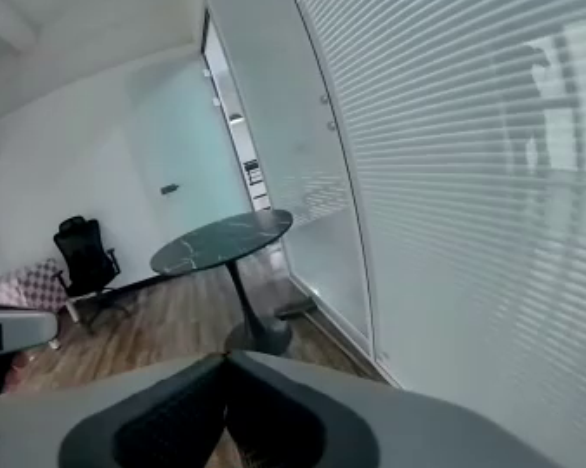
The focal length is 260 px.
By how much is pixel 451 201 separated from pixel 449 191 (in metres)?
0.03

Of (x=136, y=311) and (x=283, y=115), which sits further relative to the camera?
(x=136, y=311)

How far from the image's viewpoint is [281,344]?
1478 millimetres

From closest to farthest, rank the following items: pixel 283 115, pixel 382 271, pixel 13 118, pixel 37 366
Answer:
1. pixel 382 271
2. pixel 283 115
3. pixel 37 366
4. pixel 13 118

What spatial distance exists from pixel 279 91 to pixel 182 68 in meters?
1.83

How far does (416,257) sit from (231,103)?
2.48 metres

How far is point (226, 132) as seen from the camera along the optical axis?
2548 mm

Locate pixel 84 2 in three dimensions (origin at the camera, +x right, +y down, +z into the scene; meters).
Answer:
(-2.111, -2.560, 1.648)

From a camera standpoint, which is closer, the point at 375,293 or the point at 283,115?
the point at 375,293

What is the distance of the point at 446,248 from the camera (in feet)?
2.28

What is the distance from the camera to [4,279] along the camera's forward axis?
4.768ft

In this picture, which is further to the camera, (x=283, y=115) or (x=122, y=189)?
(x=122, y=189)

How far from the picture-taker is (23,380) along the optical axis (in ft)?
4.04

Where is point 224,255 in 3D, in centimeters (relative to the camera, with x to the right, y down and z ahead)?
(-28.3, 9.3, 106.6)

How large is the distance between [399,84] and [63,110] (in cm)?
302.1

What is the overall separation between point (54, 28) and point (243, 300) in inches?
136.35

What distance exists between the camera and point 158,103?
2.24m

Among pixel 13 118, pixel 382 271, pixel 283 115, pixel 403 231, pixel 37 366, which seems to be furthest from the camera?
pixel 13 118

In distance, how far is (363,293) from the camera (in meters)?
1.16

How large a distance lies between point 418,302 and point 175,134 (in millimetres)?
2508

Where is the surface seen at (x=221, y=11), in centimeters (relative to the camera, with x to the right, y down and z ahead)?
(-40.0, -147.3, 135.4)

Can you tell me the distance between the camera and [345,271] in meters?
1.26

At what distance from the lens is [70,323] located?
6.606 feet
